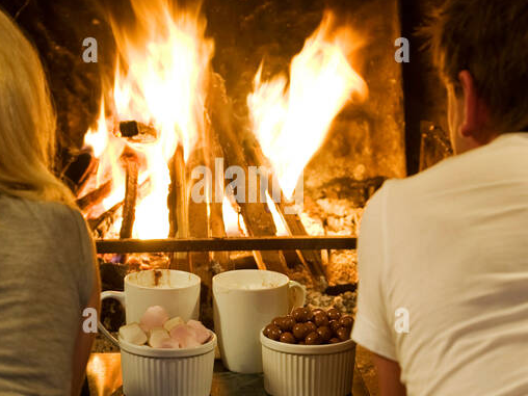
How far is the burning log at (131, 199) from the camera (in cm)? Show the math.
Endpoints: (130, 147), (128, 239)
Physical size ≈ 21.1 cm
Size in the image = √((130 − 128)² + (239 − 147)²) = 92 px
Focal length ≈ 1290 px
Depth = focal length × physical size / size in the image = 1290 × 21.1 / 92 = 295.9 cm
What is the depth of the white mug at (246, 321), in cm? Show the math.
Endpoints: (259, 269), (259, 374)
Physical size ≈ 19.1 cm
Size in the image = 374 − 269 = 105 px
Depth = focal length × physical size / size in the image = 1290 × 19.1 / 105 = 234.7 cm
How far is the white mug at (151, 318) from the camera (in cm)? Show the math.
Endpoints: (102, 330), (208, 330)
Physical size ≈ 19.3 cm
Size in the image = 208 − 102 = 106 px
Depth = focal length × physical size / size in the image = 1290 × 19.3 / 106 = 234.9 cm
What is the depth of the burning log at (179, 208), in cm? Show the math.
Endpoints: (177, 147), (180, 269)
Physical size ≈ 27.8 cm
Size in the image = √((180 − 177)² + (269 − 147)²) = 122 px
Depth = focal length × physical size / size in the image = 1290 × 27.8 / 122 = 294.0 cm
